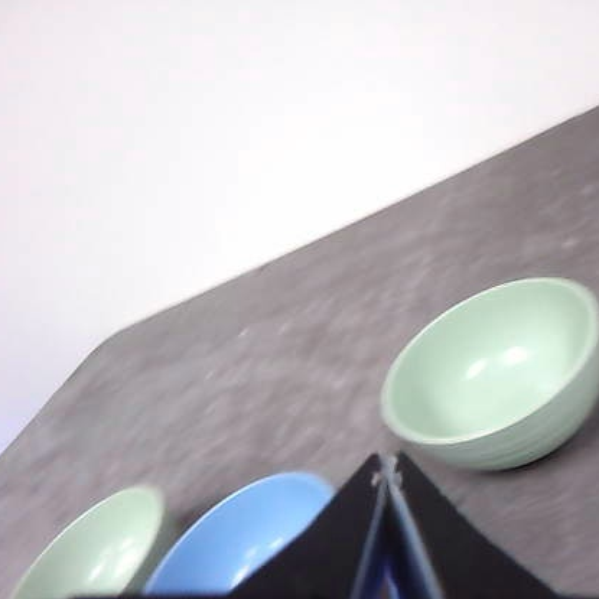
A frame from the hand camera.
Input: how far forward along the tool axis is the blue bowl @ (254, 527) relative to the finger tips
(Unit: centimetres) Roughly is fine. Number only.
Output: 22
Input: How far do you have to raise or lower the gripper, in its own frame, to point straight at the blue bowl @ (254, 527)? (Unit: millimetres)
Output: 181 down
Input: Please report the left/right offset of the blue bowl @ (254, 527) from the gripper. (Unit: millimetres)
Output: 83 left
